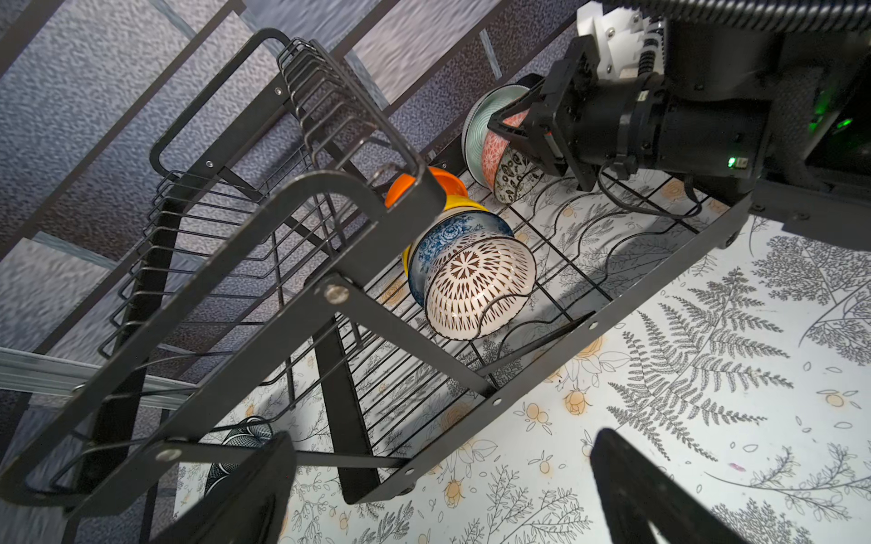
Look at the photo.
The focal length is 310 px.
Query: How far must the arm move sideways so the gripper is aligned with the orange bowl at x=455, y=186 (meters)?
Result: The lateral move that lines the hand up with the orange bowl at x=455, y=186 is 0.018 meters to the right.
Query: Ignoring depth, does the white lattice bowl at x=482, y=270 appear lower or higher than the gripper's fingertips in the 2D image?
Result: The white lattice bowl at x=482, y=270 is higher in the 2D image.
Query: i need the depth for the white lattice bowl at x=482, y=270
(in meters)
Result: In camera coordinates, the white lattice bowl at x=482, y=270 has a depth of 0.328 meters.
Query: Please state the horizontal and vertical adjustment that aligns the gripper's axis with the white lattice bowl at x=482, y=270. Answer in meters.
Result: To center the white lattice bowl at x=482, y=270 on the tool axis, the gripper moves 0.045 meters to the right and 0.061 meters down.
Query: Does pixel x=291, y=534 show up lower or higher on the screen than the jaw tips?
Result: In the image, pixel x=291, y=534 appears lower than the jaw tips.
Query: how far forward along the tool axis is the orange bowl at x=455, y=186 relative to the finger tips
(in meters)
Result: Moving straight along its axis, the tool tip reaches the level of the orange bowl at x=455, y=186 after 0.295 meters.
